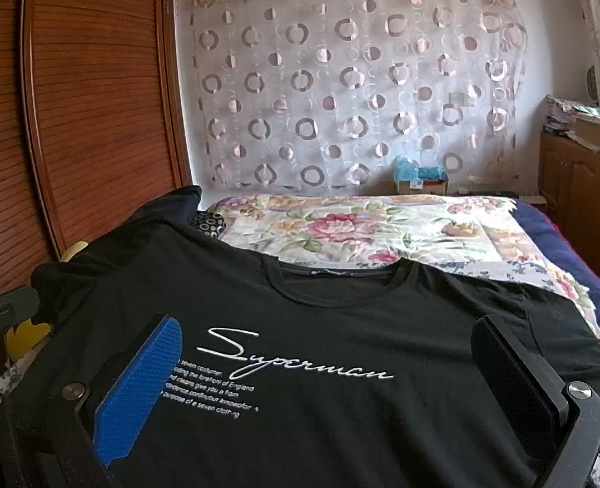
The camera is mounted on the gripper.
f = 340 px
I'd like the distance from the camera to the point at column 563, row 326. 30.4 cm.
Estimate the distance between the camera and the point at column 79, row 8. 73.5 cm.
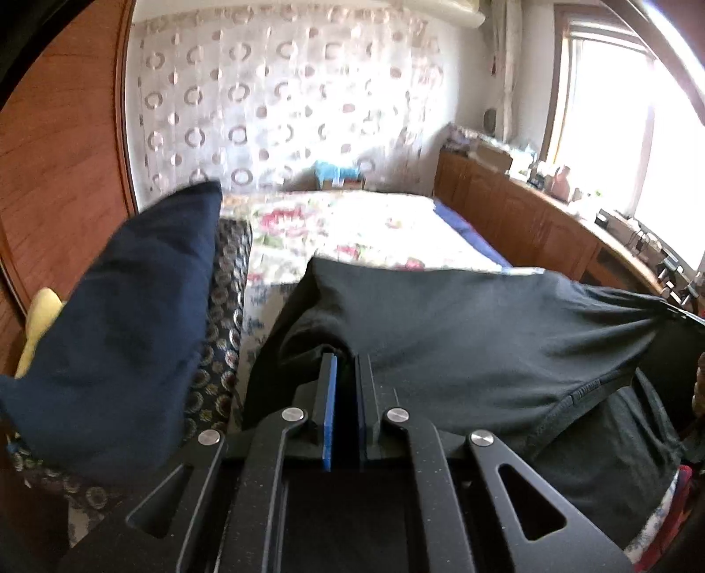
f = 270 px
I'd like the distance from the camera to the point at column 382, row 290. 24.2 cm.
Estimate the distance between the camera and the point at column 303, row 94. 138.0 cm.
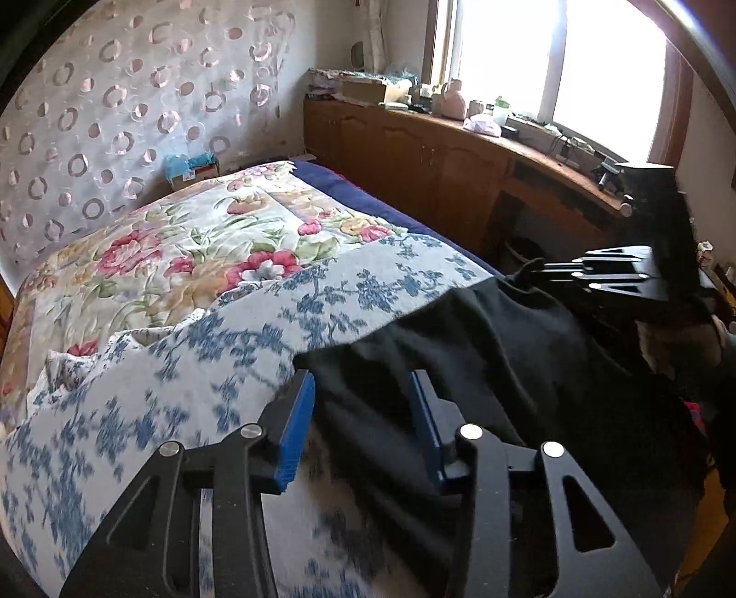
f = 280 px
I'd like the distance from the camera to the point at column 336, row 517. 11.1 cm.
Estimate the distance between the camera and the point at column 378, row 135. 126.5 cm.
